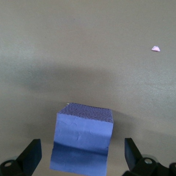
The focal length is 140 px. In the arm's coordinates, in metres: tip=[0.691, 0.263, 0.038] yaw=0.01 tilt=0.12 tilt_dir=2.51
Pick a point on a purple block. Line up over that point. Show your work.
Purple block: at (83, 137)
Spot straight below the gripper: (83, 140)
Offset right in the image: about 0.004 m
Offset up in the image: about 0.013 m
Image right, in the arm's axes = (cos(yaw), sin(yaw)) = (cos(0.01), sin(0.01)) = (1.000, 0.010)
Image up, in the arm's axes = (-sin(yaw), cos(yaw)) = (-0.010, 1.000)
Move = offset right * image right + offset up * image up = 0.004 * (1.000, 0.010) + 0.013 * (-0.010, 1.000) = (0.004, 0.013) m
Goal = tip + move = (0.691, 0.263) + (0.004, 0.013) = (0.695, 0.276) m
Distance to move = sqrt(0.004^2 + 0.013^2) = 0.014 m
Already lined up (within 0.02 m)? 0.014 < 0.02, so yes
